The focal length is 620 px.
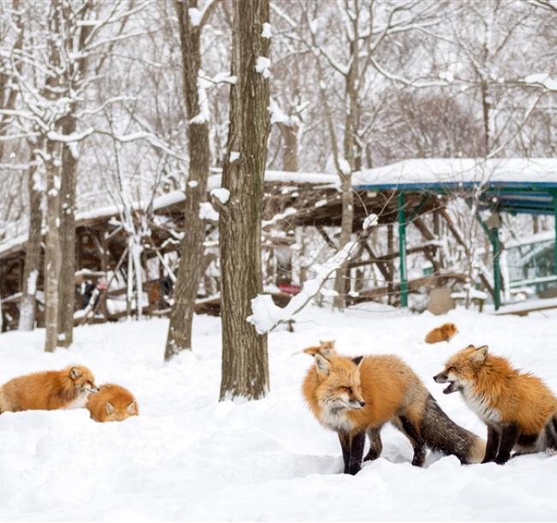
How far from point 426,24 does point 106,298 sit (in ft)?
54.3

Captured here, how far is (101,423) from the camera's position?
6.66m

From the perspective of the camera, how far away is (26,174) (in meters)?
36.2

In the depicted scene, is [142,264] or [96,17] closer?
[96,17]

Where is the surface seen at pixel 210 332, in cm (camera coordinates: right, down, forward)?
(-210, 218, 1920)

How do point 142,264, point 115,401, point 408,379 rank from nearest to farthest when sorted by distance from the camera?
point 408,379 < point 115,401 < point 142,264

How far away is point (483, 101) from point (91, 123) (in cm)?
1852

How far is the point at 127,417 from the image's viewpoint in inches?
293

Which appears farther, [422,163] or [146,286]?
[146,286]

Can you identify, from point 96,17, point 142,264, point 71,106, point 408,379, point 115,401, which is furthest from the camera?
point 142,264

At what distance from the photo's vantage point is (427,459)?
16.2ft

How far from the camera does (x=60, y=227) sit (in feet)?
59.7

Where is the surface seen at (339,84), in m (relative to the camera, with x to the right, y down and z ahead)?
(3.27, -9.43, 33.25)

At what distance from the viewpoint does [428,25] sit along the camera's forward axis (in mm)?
24469

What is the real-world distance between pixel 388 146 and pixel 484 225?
14.8 meters

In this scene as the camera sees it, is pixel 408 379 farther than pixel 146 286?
No

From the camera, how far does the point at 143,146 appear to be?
117ft

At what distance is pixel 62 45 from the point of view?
1659 centimetres

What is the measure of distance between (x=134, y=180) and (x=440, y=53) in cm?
1694

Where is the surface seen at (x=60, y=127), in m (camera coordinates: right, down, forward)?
(-6.46, -3.97, 18.48)

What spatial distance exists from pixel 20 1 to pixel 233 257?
1737 cm

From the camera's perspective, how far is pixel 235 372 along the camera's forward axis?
7926 mm

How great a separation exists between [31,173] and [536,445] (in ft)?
92.5
